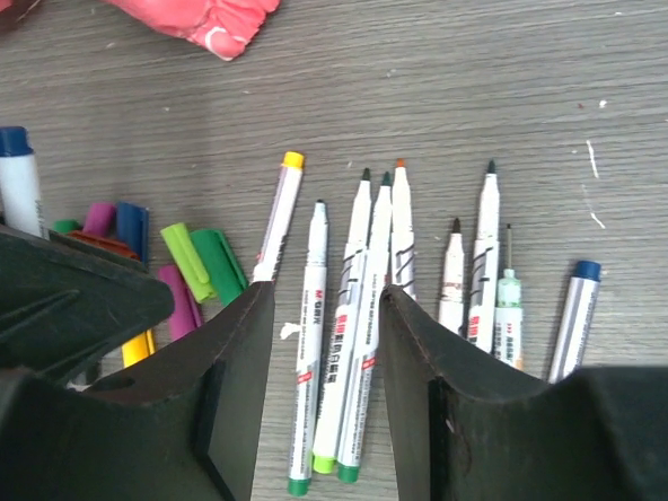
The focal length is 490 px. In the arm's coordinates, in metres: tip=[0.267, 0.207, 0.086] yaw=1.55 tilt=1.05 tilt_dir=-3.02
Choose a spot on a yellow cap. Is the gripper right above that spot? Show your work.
Yellow cap: pixel (293, 159)
Spot straight below the gripper: (359, 300)
Error right in the picture ≈ -0.030 m
Error up in the picture ≈ 0.065 m
Picture right, in the arm's axes = (cos(yaw), sin(yaw)) = (cos(1.55), sin(1.55)) = (0.021, 1.000)
Picture up, in the arm's axes = (-sin(yaw), cos(yaw)) = (-1.000, 0.021)
Move = error right × picture right + error up × picture up = -0.030 × (0.021, 1.000) + 0.065 × (-1.000, 0.021) = (-0.066, -0.029) m
Target = tip + move = (0.267, 0.207) + (-0.066, -0.029) = (0.201, 0.178) m
Distance to move = √((-0.066)² + (-0.029)²) = 0.072 m
Lined up (within 0.02 m)? 0.072 ≥ 0.02, so no
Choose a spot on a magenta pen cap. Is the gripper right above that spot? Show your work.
Magenta pen cap: pixel (100, 218)
Spot straight below the gripper: (359, 300)
Error right in the picture ≈ -0.130 m
Error up in the picture ≈ 0.041 m
Picture right, in the arm's axes = (cos(yaw), sin(yaw)) = (cos(1.55), sin(1.55)) = (0.021, 1.000)
Picture up, in the arm's axes = (-sin(yaw), cos(yaw)) = (-1.000, 0.021)
Move = error right × picture right + error up × picture up = -0.130 × (0.021, 1.000) + 0.041 × (-1.000, 0.021) = (-0.044, -0.129) m
Target = tip + move = (0.267, 0.207) + (-0.044, -0.129) = (0.223, 0.078) m
Distance to move = √((-0.044)² + (-0.129)²) = 0.136 m
Lined up (within 0.02 m)? 0.136 ≥ 0.02, so no
